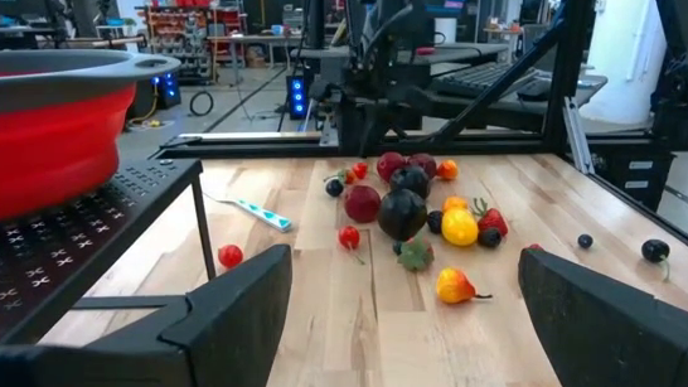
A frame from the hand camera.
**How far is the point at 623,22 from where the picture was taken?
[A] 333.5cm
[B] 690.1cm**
[A] 333.5cm

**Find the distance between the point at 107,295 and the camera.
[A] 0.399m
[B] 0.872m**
[A] 0.399m

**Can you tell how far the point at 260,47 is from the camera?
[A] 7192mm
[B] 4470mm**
[B] 4470mm

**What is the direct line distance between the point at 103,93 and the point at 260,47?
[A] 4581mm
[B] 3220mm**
[A] 4581mm

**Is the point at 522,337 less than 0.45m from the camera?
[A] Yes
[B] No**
[A] Yes

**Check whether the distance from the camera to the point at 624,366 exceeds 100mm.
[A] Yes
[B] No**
[B] No

